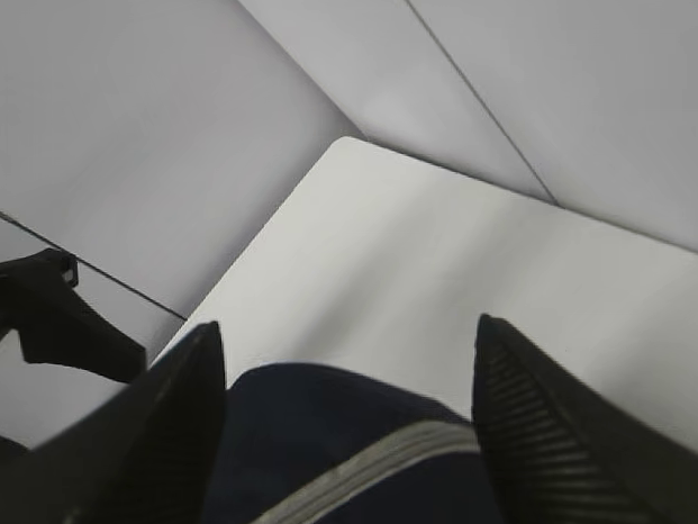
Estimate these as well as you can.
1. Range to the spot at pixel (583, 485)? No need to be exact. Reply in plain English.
Around 71 millimeters.
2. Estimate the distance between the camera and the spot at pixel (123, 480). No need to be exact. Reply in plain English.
I'd estimate 71 millimeters.
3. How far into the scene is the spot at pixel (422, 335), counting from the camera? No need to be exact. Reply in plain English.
Approximately 465 millimeters.
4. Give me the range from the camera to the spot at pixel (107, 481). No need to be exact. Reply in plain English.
Roughly 67 millimeters.
